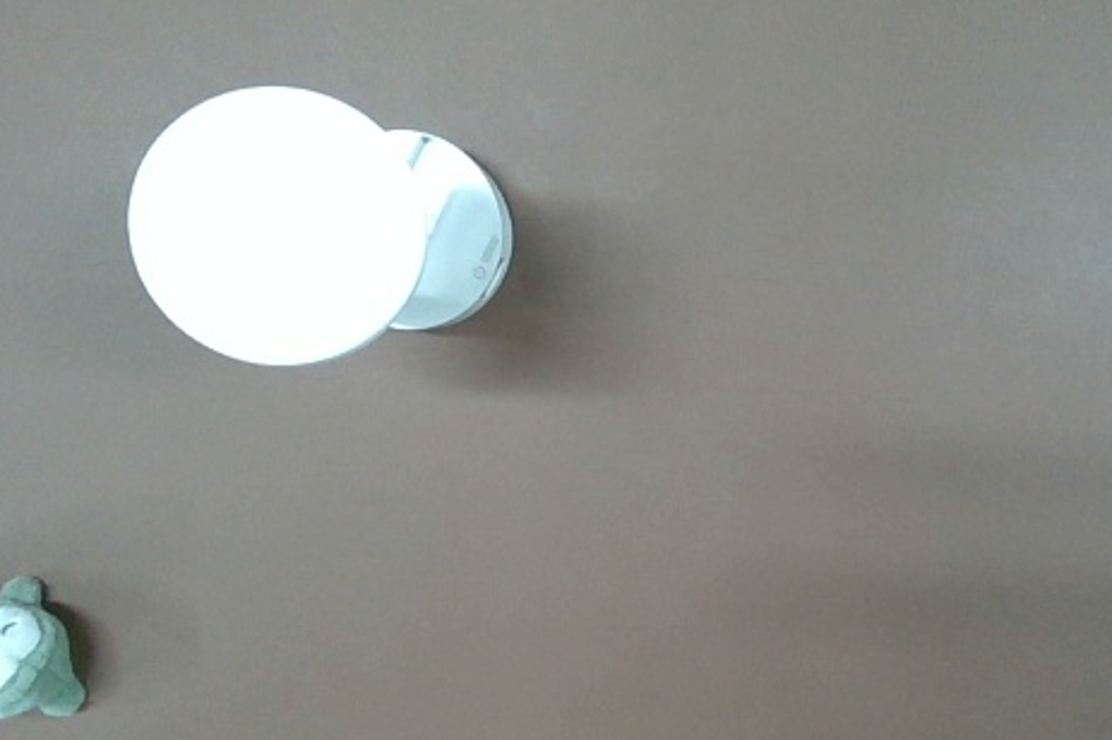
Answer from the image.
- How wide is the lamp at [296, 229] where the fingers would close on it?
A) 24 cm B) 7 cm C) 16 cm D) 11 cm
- D
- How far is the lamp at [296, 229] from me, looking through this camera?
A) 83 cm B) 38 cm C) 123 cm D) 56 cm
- B
